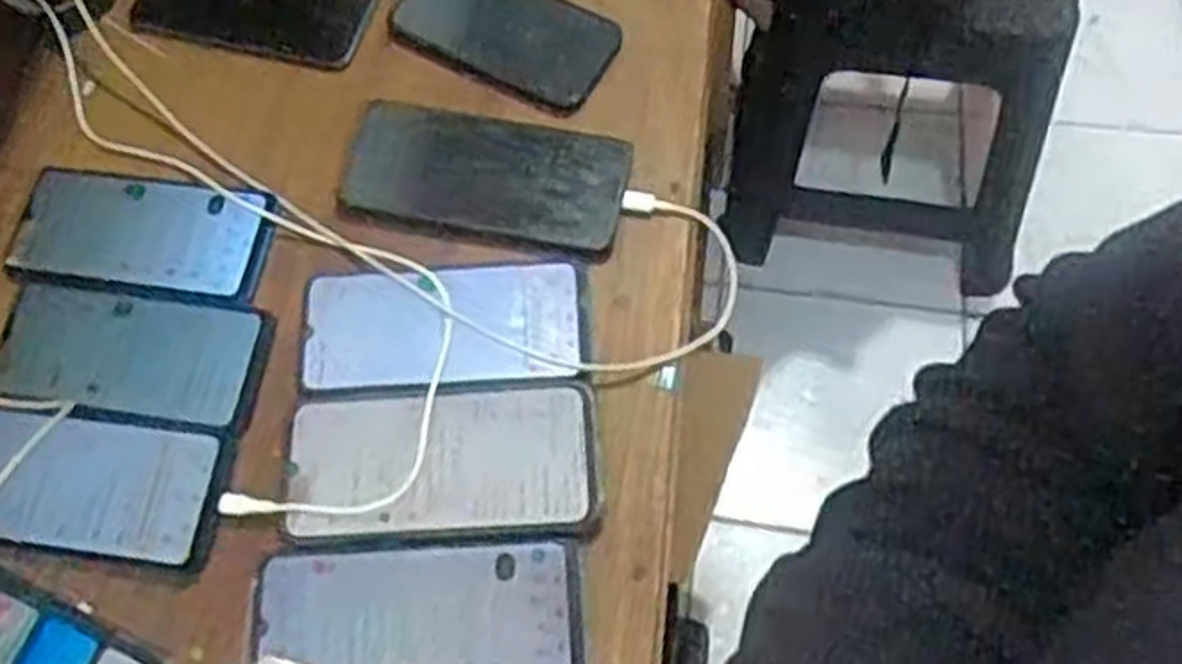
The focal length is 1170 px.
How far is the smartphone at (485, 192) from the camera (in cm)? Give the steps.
Opposite edges: (346, 152), (624, 201)
Real size parallel to the image plane ≈ 17.0 cm
Size in pixels = √((624 - 346)² + (201 - 152)²) = 282 px
Depth = focal length × real size / size in pixels = 1170 × 17.0 / 282 = 70.5 cm
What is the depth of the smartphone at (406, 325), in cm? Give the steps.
Opposite edges: (303, 336), (583, 319)
Real size parallel to the image plane ≈ 16.0 cm
Size in pixels = √((583 - 303)² + (336 - 319)²) = 281 px
Depth = focal length × real size / size in pixels = 1170 × 16.0 / 281 = 66.6 cm
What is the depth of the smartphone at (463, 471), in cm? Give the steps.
Opposite edges: (287, 468), (595, 459)
Real size parallel to the image plane ≈ 16.4 cm
Size in pixels = √((595 - 287)² + (468 - 459)²) = 308 px
Depth = focal length × real size / size in pixels = 1170 × 16.4 / 308 = 62.3 cm
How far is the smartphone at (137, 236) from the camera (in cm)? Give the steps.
Opposite edges: (18, 222), (268, 246)
Real size parallel to the image plane ≈ 15.3 cm
Size in pixels = √((268 - 18)² + (246 - 222)²) = 251 px
Depth = focal length × real size / size in pixels = 1170 × 15.3 / 251 = 71.3 cm
